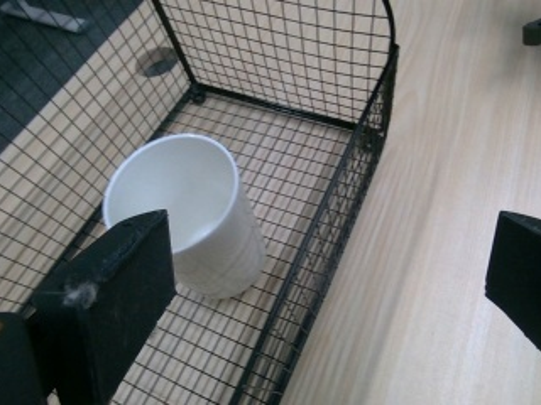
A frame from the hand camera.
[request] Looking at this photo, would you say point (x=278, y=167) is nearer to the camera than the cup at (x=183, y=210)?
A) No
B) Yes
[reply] A)
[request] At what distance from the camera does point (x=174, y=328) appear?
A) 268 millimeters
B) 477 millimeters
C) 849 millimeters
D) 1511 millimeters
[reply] A)
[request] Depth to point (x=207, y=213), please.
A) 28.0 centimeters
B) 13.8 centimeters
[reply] A)
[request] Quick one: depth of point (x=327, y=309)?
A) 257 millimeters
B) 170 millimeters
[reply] A)
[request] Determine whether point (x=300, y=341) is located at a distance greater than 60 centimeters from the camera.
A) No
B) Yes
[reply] A)
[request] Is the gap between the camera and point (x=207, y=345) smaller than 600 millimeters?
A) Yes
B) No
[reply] A)
